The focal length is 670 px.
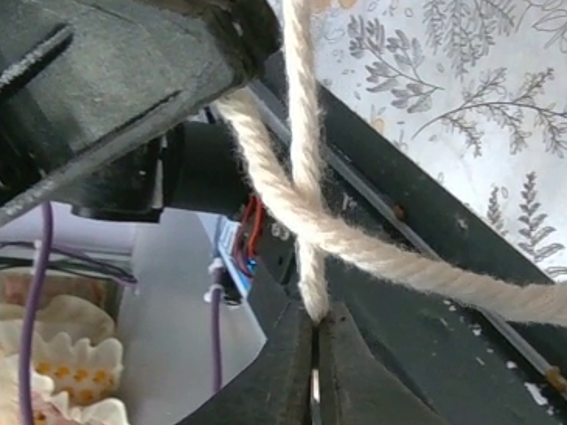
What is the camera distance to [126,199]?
41.3cm

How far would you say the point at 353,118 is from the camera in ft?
1.29

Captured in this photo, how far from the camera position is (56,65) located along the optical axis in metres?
0.13

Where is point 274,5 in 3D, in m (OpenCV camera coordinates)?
(-0.006, -0.156, 0.512)

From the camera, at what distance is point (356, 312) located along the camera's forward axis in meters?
0.35

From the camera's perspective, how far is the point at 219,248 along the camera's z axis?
21.83 inches

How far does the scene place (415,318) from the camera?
12.10 inches

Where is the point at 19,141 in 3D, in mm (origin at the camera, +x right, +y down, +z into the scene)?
(-58, -16, 152)

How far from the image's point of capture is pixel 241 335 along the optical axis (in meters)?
0.49

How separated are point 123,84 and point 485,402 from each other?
0.20 m

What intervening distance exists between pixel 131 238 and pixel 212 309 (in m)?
0.33

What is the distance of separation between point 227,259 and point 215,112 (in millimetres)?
119

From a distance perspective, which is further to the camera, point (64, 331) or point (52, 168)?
point (64, 331)

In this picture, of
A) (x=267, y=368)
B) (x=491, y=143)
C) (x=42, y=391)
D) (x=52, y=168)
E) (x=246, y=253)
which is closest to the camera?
(x=267, y=368)

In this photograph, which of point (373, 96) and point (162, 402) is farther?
point (162, 402)

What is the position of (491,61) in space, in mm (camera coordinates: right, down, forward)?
(89, -65, 284)

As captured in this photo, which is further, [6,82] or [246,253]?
[246,253]

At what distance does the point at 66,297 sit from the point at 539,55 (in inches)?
29.09

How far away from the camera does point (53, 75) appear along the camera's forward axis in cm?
13.5

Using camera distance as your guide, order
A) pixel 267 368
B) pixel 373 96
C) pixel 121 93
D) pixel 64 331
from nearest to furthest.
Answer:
1. pixel 267 368
2. pixel 121 93
3. pixel 373 96
4. pixel 64 331

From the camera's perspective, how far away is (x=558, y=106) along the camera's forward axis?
0.25 meters

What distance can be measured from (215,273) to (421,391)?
274 mm
